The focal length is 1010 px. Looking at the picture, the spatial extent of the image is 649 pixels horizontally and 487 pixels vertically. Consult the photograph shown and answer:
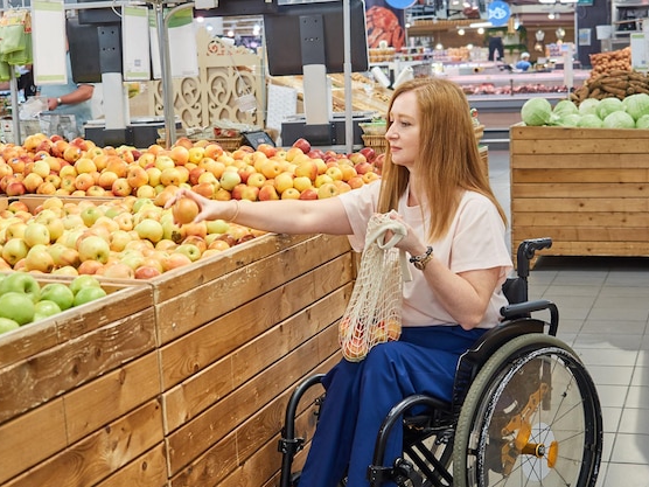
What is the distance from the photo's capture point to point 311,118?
18.4 ft

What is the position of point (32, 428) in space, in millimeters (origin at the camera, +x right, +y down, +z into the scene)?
(-595, 375, 2048)

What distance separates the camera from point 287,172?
3833 millimetres

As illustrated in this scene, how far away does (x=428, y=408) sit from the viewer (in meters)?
2.69

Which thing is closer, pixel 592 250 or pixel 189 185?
pixel 189 185

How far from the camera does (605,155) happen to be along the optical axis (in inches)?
262

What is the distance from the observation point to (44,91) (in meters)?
8.07

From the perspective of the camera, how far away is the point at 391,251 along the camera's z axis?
274 centimetres

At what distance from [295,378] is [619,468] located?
1.25m

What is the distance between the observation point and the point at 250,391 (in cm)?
302

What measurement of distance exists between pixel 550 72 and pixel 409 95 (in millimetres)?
13461

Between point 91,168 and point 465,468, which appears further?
point 91,168

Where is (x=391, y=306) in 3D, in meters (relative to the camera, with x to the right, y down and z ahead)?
(0.19, 0.17, 2.79)

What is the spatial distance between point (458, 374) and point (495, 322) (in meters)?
0.29

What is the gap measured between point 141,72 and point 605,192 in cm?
335

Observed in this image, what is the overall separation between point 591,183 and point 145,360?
4857 mm

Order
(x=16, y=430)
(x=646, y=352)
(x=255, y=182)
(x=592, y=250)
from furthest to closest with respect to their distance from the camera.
(x=592, y=250), (x=646, y=352), (x=255, y=182), (x=16, y=430)

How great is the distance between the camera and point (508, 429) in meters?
2.81

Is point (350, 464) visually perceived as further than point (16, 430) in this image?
Yes

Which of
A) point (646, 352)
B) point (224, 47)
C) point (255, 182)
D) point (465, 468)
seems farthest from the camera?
point (224, 47)

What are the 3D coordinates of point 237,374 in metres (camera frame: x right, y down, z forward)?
(-0.25, 0.38, 2.94)

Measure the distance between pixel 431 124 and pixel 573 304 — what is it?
3449 mm

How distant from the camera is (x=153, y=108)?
9.12 meters
